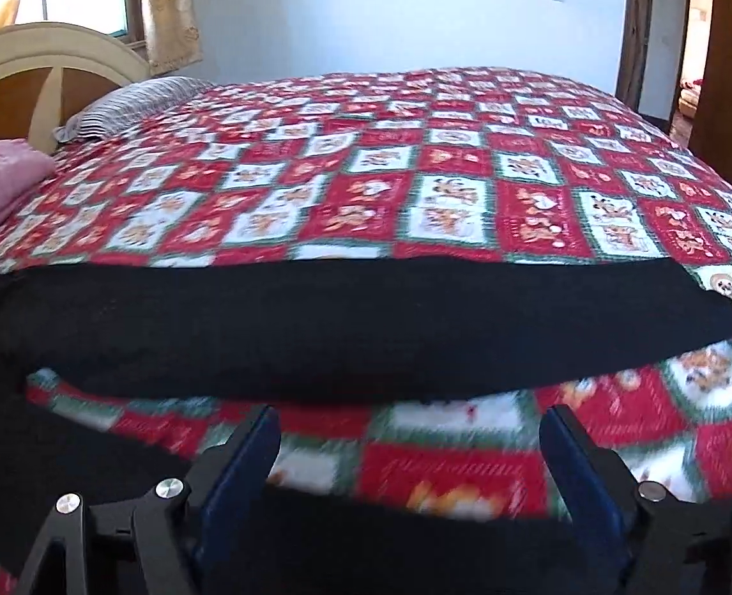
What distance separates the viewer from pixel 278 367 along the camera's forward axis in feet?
0.811

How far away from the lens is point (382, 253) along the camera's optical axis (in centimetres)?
33.9

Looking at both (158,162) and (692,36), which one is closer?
(158,162)

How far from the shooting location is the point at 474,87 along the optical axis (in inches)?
37.16

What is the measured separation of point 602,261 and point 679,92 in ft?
14.347

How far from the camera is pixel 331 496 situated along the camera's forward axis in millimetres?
177

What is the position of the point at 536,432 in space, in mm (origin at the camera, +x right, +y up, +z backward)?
(92, -75, -192)

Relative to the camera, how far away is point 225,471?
0.082 metres

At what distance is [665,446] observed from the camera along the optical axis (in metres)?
0.161

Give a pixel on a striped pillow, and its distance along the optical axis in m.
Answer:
(136, 108), 1.062 m

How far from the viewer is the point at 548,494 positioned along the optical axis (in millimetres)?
161

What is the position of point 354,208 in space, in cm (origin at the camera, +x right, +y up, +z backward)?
(-1.3, 9.5, -41.1)

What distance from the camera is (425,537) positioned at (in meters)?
0.156

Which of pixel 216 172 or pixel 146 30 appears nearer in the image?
pixel 216 172

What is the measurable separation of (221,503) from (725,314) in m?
0.368

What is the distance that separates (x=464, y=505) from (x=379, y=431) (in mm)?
62

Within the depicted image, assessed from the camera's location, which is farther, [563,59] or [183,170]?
[563,59]

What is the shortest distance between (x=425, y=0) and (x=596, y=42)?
102.7cm
